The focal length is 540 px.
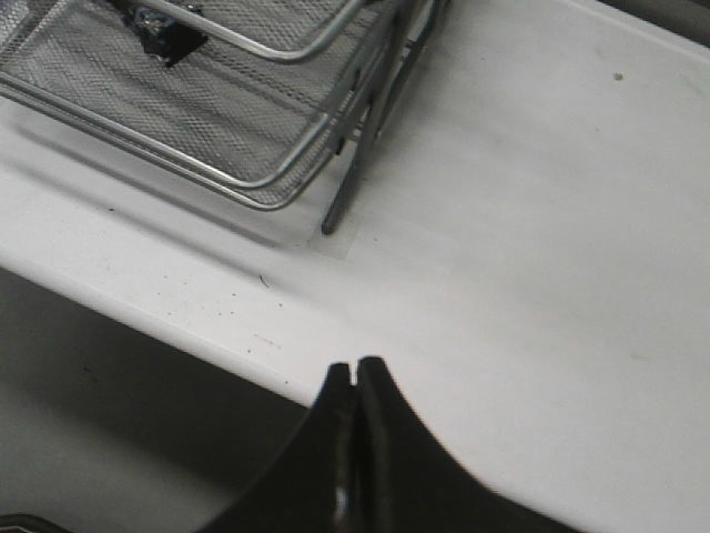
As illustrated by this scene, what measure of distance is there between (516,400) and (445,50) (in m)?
0.309

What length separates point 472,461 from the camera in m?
0.347

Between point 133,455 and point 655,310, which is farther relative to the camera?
point 133,455

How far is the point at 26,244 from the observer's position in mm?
365

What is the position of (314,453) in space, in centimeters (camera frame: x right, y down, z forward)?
(-0.5, 2.8, 7.7)

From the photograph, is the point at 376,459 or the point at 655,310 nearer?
the point at 376,459

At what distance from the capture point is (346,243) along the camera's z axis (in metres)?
0.399

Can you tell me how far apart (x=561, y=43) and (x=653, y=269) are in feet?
0.757

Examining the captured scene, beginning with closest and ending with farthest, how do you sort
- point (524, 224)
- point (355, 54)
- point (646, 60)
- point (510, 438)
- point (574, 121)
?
1. point (355, 54)
2. point (510, 438)
3. point (524, 224)
4. point (574, 121)
5. point (646, 60)

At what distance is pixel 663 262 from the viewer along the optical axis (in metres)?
0.431

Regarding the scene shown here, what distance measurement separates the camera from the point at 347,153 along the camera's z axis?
432mm

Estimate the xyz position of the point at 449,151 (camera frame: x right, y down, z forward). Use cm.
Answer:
(8.1, -8.4, 44.8)

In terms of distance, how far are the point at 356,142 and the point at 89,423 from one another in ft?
2.769

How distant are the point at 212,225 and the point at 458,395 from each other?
0.206 metres

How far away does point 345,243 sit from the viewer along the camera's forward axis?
1.309 ft

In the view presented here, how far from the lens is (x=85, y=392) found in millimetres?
1029

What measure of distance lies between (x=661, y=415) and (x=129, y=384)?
3.048ft

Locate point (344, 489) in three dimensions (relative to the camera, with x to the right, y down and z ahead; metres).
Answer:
(-0.001, 0.030, 0.069)

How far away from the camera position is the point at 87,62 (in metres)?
0.431

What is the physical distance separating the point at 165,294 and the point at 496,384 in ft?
0.752

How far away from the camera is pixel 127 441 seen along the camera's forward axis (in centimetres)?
100.0

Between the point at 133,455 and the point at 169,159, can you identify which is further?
the point at 133,455

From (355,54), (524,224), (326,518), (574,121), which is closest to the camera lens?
(326,518)
